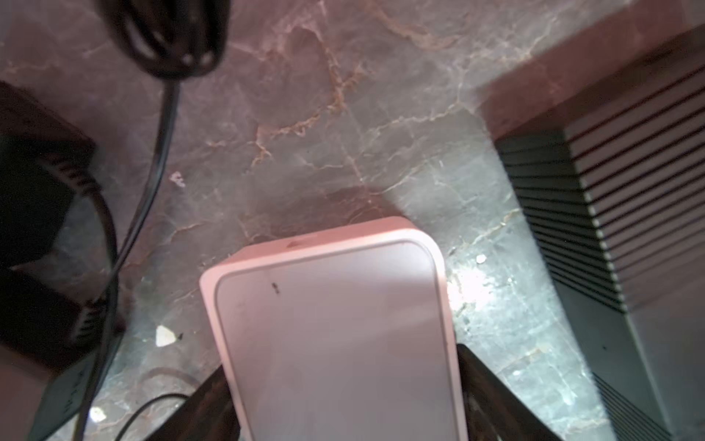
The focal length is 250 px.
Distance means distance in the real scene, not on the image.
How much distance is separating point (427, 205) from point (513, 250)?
35mm

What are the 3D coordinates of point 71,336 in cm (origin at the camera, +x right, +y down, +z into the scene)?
(-9.2, 3.6, 8.2)

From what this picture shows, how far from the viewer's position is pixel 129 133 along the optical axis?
0.289 feet

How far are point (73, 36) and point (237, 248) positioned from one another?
0.086 m

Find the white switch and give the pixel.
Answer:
(331, 324)

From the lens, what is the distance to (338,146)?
0.087 metres

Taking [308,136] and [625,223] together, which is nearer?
[625,223]

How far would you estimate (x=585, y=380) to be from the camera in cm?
9.7

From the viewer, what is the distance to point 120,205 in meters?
0.092

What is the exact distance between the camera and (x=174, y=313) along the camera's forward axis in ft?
0.321

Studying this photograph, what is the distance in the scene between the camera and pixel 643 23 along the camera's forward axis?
0.078 metres

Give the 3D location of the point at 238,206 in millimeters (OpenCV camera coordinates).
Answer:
(-41, -4, 91)

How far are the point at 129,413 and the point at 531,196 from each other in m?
0.176

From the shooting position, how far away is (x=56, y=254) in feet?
0.314

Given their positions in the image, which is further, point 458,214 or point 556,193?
point 458,214

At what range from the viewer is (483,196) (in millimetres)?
88

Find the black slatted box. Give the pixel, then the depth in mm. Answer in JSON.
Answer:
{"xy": [629, 191], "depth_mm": 60}

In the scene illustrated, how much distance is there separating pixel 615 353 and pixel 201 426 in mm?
122
